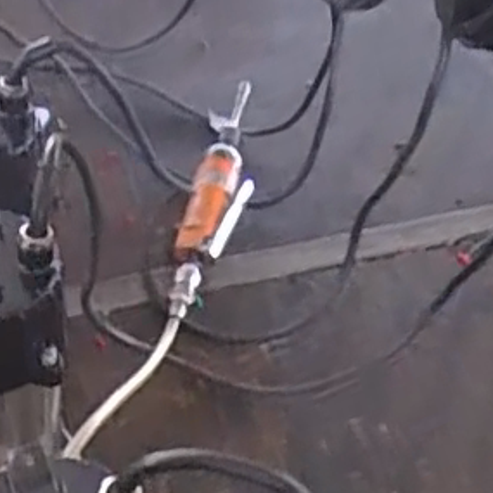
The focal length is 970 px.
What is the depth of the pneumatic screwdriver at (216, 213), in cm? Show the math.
Opposite edges: (248, 80), (181, 317)
True size parallel to the image plane ≈ 23.1 cm
Size in pixels = sqrt((248 - 181)^2 + (317 - 80)^2) = 246 px
Distance = focal length * true size / size in pixels = 970 * 23.1 / 246 = 91.1 cm
